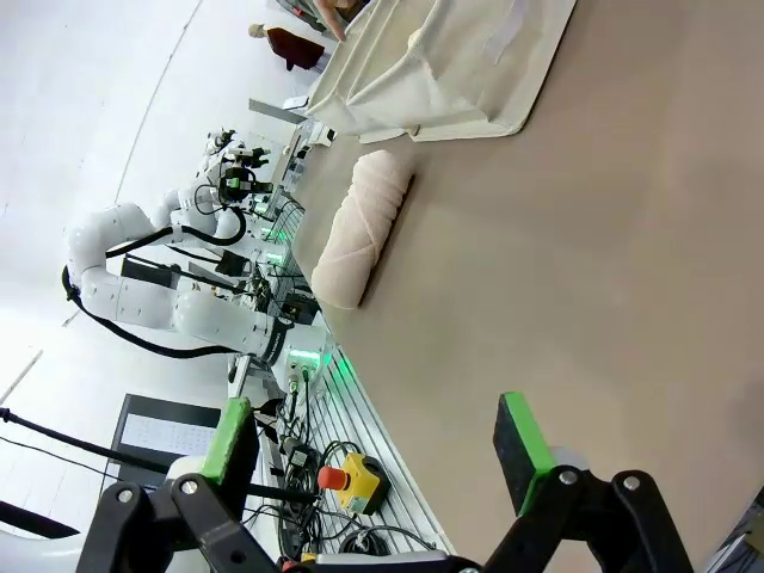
> For a two-finger grasp, how wide is the beige towel? (Unit: centimetres) Tell me briefly.
My estimate is 7.9 centimeters.
> Find the real distance, not the image one, between the baskets at pixel (454, 67) and the beige towel at pixel (363, 228). (Unit: centimetres) Tell me briefly.
Just about 25.8 centimeters.
> What is the maximum extent of the beige towel? (Unit: centimetres) Tell me briefly.
That's around 21.6 centimeters.
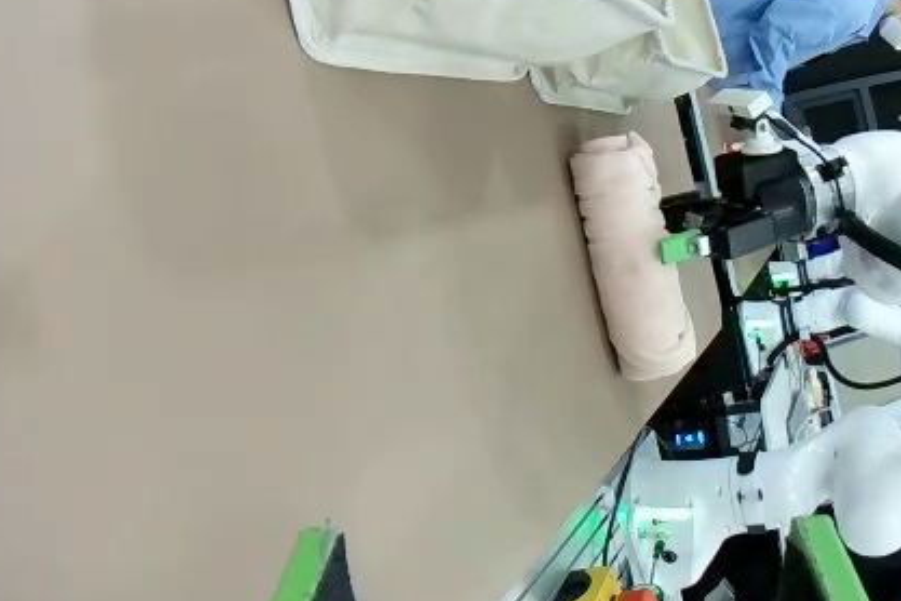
> For a two-finger grasp, how wide is the pink-beige roll? (Unit: centimetres) Tell me briefly.
My estimate is 6.1 centimeters.
> What is the maximum extent of the pink-beige roll? (Unit: centimetres) Tell me briefly.
That's around 21.5 centimeters.
